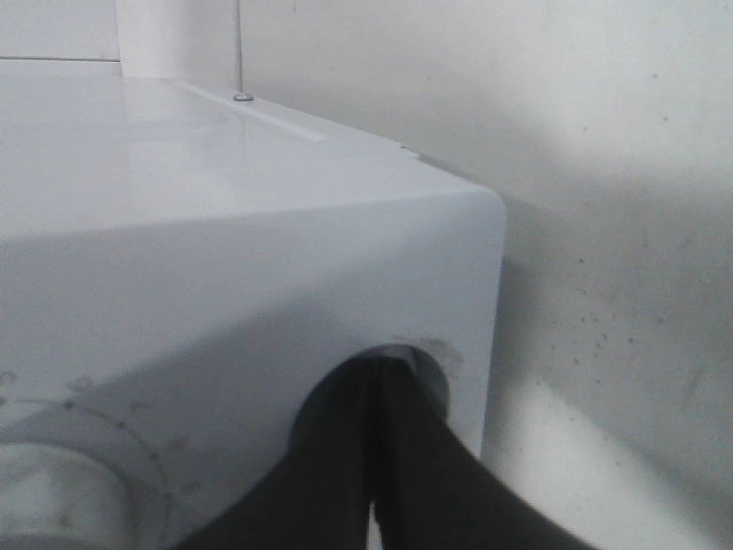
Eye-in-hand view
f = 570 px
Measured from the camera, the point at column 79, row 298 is 7.9 cm away.
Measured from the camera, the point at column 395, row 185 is 10.8 cm away.
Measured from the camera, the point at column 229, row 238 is 8.6 cm away.
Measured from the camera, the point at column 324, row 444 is 8.4 cm away.
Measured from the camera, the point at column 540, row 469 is 13.8 cm away.
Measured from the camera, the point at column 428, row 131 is 16.5 cm away.
